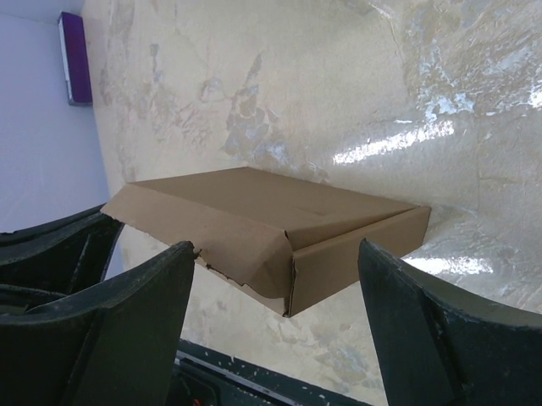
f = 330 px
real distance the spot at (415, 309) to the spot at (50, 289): 25.6 centimetres.
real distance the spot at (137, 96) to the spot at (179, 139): 15.9 centimetres.
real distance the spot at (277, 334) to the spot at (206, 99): 29.1 centimetres.
